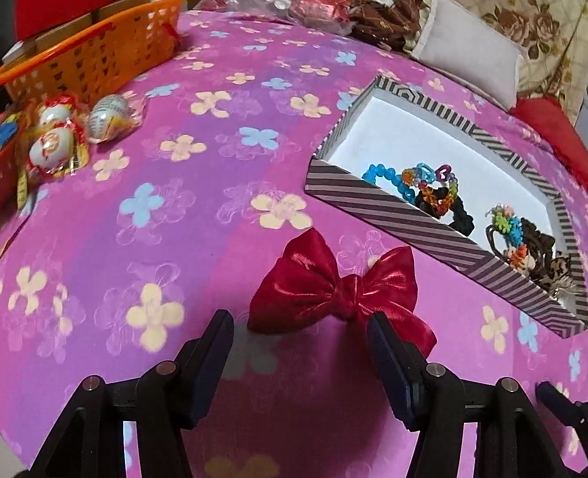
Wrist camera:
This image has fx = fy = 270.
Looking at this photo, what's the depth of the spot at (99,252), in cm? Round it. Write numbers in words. sixteen centimetres
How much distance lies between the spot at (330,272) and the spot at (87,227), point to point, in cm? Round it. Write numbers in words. nineteen centimetres
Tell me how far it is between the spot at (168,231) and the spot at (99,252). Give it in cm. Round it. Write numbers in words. six centimetres
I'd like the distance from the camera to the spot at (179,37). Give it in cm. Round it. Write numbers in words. thirty-two centimetres
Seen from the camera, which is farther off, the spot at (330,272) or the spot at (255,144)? the spot at (255,144)
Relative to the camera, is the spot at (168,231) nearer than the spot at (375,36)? yes
